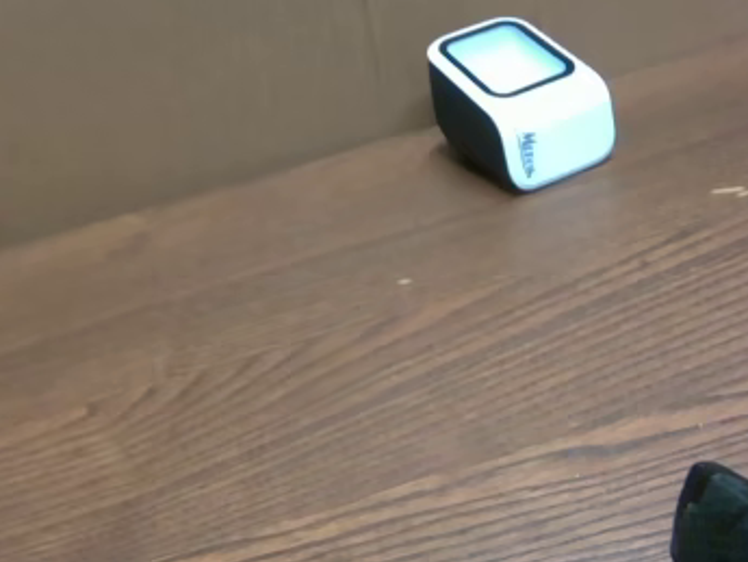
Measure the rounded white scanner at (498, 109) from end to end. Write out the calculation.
Actual span ≈ 11.4 cm
Edges: (443, 132), (593, 70)
Apparent span = √((593 − 443)² + (132 − 70)²) = 162 px
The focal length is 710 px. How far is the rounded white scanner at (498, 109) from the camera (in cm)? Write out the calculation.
Depth = focal length × actual span ÷ apparent span = 710 × 11.4 ÷ 162 = 50.0 cm
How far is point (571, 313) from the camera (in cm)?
37.3
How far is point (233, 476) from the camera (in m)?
0.330
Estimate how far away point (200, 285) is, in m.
0.488
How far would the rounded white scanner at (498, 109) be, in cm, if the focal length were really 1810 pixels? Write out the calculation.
Depth = focal length × actual span ÷ apparent span = 1810 × 11.4 ÷ 162 = 127.4 cm
